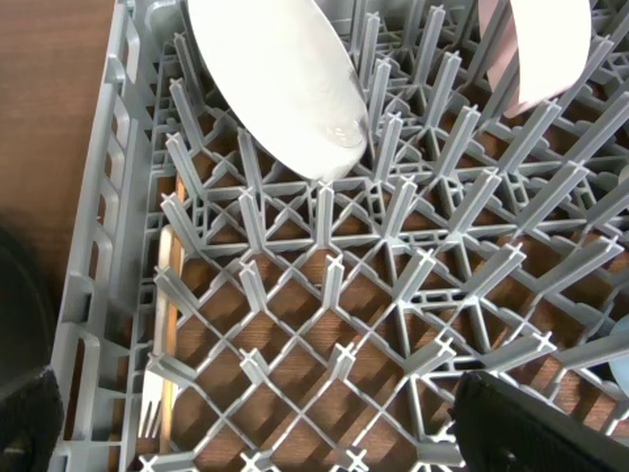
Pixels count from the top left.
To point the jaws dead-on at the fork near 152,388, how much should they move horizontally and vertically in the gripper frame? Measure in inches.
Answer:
3.1 inches to the left, 6.3 inches down
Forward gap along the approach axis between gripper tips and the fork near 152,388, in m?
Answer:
0.163 metres
